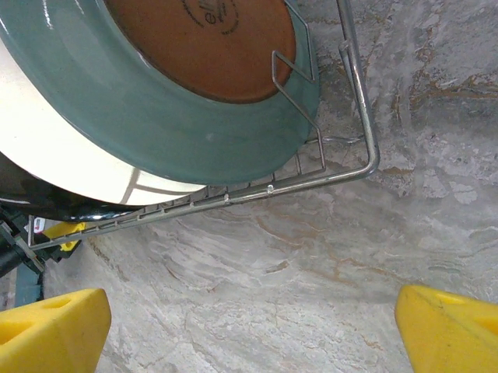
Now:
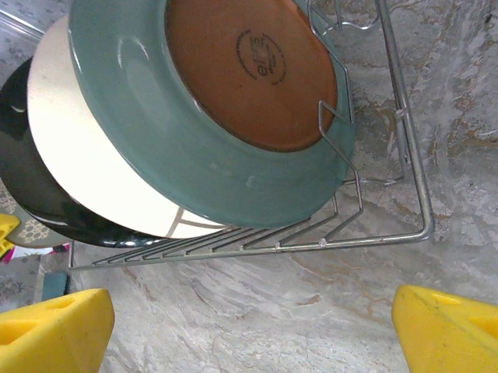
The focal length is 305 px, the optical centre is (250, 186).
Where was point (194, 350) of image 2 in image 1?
[167, 326]
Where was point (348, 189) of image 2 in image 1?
[313, 151]
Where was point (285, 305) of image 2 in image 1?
[254, 273]
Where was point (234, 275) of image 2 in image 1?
[204, 248]
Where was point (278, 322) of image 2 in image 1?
[248, 292]
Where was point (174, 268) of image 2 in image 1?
[145, 246]
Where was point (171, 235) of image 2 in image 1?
[127, 200]
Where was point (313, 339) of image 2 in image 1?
[282, 306]
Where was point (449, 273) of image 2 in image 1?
[412, 228]
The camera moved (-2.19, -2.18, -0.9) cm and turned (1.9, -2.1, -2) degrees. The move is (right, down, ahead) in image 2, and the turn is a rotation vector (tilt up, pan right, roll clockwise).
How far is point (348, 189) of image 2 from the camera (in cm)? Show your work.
Same point in image 1: (313, 151)
Lens distortion: small
With the camera's turn undone = (313, 151) rotated by (-1.9, 2.1, 2) degrees = (326, 163)
Shift in y = 163 - 189 = -26 px
Pixels from centre = 163 - 186 = -23 px
Depth = (focal length * move down - pixels from centre * move ahead) / shift = (305 * (-2.18) - (-23) * (-0.9)) / (-26) = (-664.9 - 20.7) / (-26) = -685.6 / (-26) = 26.4 cm
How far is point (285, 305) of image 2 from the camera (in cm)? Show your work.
Same point in image 1: (254, 273)
Lens distortion: small
With the camera's turn undone = (254, 273) rotated by (-1.9, 2.1, 2) degrees = (262, 284)
Shift in x = 262 - 285 = -23 px
Pixels from centre = 262 - 250 = 12 px
Depth = (focal length * move right - pixels from centre * move ahead) / shift = (305 * (-2.19) - 12 * (-0.9)) / (-23) = (-667.95 - (-10.8)) / (-23) = -657.15 / (-23) = 28.6 cm
